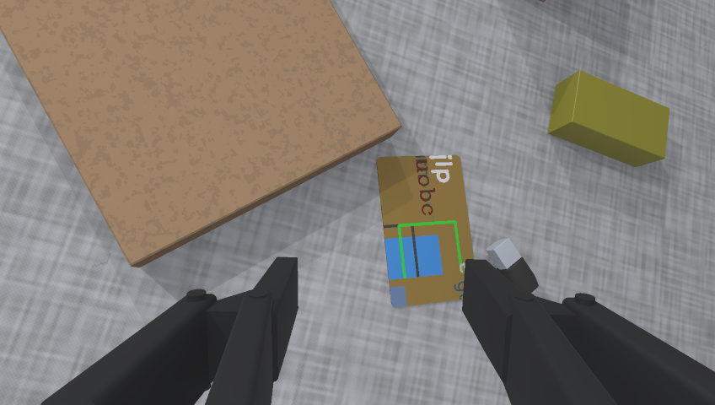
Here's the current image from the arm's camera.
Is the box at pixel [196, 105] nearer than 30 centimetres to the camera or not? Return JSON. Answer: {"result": true}
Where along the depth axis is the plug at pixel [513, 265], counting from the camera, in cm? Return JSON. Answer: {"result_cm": 25.6}
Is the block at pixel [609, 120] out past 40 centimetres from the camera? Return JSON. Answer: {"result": false}
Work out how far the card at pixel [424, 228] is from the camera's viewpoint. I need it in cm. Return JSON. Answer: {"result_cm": 26.2}
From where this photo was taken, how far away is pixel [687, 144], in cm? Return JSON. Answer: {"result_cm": 32.6}
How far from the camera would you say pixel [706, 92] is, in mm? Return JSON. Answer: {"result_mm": 340}
